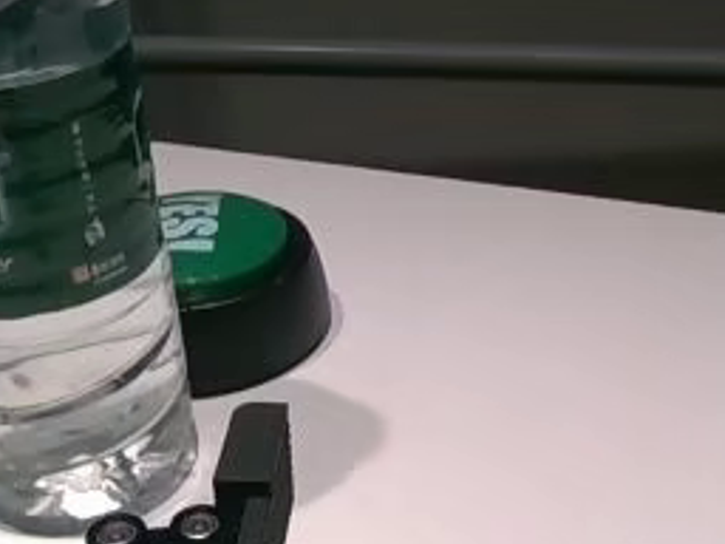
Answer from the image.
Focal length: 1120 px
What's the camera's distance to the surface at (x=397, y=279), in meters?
0.392
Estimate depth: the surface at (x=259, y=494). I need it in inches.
6.1
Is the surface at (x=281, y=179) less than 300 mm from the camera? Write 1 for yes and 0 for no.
0
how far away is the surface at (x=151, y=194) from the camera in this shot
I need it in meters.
0.266
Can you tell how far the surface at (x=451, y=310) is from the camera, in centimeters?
37.3
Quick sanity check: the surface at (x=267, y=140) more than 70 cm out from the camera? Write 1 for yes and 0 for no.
1
